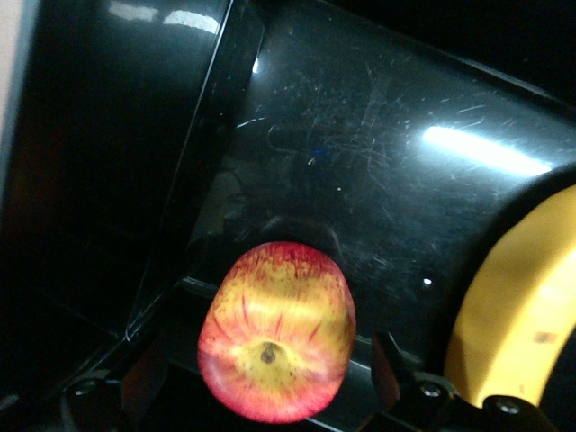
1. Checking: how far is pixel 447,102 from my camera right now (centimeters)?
About 16.7 cm
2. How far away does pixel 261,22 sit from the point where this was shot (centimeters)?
About 16.8 cm
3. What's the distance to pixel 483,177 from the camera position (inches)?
About 6.8 in
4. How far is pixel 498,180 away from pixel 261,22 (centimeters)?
About 14.0 cm
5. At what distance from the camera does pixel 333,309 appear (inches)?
About 5.4 in
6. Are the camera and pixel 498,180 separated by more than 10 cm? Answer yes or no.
Yes
